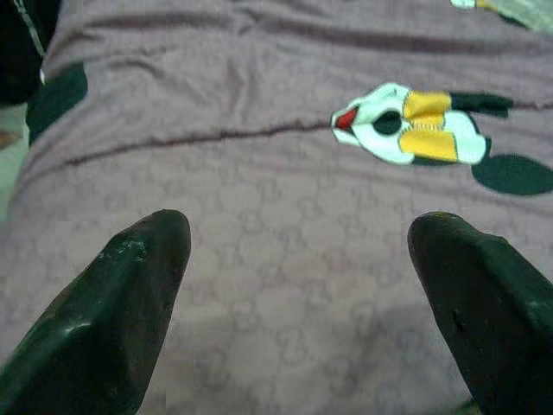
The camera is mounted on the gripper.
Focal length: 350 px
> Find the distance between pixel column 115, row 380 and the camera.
About 6.1cm.
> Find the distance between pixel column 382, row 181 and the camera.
About 19.6cm.
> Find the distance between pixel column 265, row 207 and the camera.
About 18.1cm.
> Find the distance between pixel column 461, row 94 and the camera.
About 26.2cm.
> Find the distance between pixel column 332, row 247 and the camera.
About 16.6cm.
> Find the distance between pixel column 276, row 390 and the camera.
About 12.5cm.
